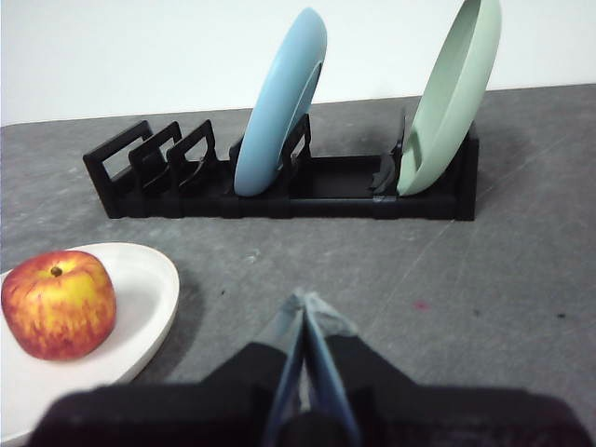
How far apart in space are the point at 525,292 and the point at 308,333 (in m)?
0.26

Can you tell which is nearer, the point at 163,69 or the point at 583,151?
the point at 583,151

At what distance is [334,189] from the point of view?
472 millimetres

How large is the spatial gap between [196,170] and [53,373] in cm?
28.4

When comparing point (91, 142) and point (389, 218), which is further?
point (91, 142)

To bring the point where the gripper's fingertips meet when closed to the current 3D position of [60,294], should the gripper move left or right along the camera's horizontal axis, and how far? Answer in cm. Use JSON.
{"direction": "left", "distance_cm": 16.1}

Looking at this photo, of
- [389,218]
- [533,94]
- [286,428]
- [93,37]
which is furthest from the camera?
[93,37]

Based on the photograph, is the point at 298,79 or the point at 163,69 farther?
the point at 163,69

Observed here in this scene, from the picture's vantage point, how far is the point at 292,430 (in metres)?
0.10

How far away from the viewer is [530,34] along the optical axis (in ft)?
2.14

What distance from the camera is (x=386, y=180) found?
17.11 inches

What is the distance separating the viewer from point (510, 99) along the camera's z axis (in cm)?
65.5

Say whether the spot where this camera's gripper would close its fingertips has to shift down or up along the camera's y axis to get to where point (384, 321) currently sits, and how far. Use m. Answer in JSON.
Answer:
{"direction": "down", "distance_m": 0.046}

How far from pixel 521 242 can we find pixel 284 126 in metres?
0.23

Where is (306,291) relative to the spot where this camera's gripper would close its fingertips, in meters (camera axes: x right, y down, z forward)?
(0.001, 0.031, 0.208)

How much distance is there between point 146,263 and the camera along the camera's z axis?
37.5cm

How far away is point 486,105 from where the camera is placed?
2.118ft

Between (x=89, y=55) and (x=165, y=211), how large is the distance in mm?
544

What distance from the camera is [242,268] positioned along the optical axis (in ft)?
1.25

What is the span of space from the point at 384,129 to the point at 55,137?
2.077 ft

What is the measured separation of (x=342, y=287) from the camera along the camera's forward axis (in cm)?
34.0

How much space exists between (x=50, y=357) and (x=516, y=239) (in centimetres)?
37.1

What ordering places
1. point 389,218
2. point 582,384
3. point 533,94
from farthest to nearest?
1. point 533,94
2. point 389,218
3. point 582,384

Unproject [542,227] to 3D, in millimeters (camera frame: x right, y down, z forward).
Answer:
(208, 5, 371)

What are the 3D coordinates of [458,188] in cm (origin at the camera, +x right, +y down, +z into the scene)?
(14.2, -3.1, 39.1)

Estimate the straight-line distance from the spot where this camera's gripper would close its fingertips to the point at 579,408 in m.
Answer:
0.20

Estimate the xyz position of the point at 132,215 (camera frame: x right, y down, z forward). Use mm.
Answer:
(-203, -8, 494)
